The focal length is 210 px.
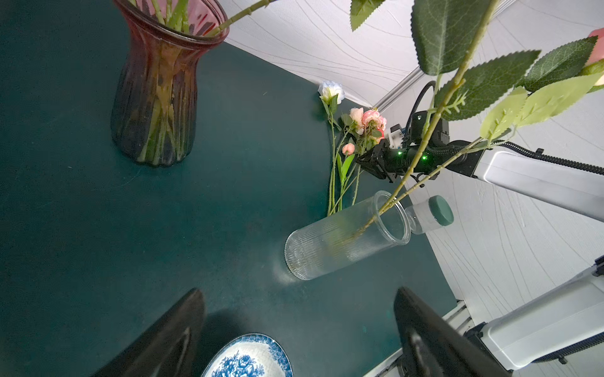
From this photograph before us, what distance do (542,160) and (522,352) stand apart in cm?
29.1

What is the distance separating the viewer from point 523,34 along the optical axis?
1.971 ft

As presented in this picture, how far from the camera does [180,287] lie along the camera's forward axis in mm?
276

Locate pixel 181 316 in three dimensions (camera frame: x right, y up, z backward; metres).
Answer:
(-0.043, -0.046, -0.077)

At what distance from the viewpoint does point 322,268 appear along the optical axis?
0.338 m

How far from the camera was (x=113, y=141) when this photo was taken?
0.302 m

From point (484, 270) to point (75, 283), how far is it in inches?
35.53

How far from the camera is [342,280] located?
43.0cm

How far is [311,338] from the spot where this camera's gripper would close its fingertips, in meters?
0.312

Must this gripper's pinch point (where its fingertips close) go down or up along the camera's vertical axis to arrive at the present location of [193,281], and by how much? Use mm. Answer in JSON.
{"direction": "down", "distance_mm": 76}

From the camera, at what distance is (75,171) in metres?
0.265

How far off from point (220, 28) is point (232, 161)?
22.9 cm

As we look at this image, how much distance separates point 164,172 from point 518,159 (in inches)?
22.31

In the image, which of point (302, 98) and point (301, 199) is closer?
point (301, 199)

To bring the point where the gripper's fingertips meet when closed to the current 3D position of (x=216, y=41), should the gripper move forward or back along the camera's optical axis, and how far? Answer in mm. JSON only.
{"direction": "forward", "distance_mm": 104}

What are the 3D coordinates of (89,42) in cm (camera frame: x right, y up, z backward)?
(-34.2, 21.4, -34.3)

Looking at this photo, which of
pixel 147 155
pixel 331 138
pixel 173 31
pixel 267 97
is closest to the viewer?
pixel 173 31

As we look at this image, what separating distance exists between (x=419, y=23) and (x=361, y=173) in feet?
1.669

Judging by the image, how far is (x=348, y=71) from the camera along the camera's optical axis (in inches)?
28.26

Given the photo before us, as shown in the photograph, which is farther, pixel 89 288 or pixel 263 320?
pixel 263 320

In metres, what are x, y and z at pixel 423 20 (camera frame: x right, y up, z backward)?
(0.086, 0.104, -0.145)

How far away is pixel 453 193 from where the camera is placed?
0.706 metres

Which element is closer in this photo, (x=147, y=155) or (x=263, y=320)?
(x=147, y=155)

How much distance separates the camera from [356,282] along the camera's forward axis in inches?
17.63

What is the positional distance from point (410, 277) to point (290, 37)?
2.236 feet

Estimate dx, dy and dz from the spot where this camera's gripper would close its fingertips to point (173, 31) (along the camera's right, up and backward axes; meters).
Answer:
(-0.109, 0.173, -0.087)

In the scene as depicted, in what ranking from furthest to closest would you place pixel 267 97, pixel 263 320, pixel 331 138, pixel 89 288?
pixel 331 138 → pixel 267 97 → pixel 263 320 → pixel 89 288
